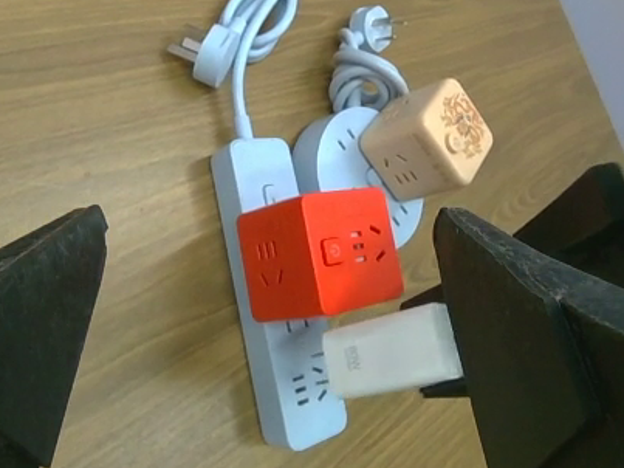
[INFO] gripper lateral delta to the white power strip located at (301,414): 1.0 cm to the right
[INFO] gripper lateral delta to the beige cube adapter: 8.8 cm to the right
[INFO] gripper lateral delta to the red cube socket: 1.7 cm to the right
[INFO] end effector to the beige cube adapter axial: 15.3 cm
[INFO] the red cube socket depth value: 28.7 cm
